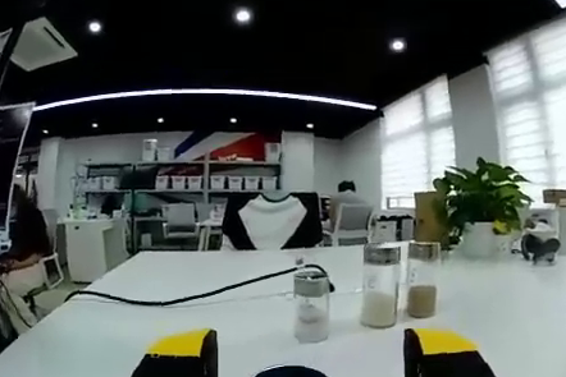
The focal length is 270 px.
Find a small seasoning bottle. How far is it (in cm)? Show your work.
Pixel: (311, 286)
Opposite edges: (296, 306), (328, 306)
Size in the image = 328 - 296 = 32 px
Physical size ≈ 4.1 cm
Distance = focal length · physical size / size in the image = 270 · 4.1 / 32 = 34.6 cm
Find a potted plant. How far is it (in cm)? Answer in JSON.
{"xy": [482, 197], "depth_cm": 79.1}
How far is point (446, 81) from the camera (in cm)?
282.4
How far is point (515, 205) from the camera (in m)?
0.791
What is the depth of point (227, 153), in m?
5.099
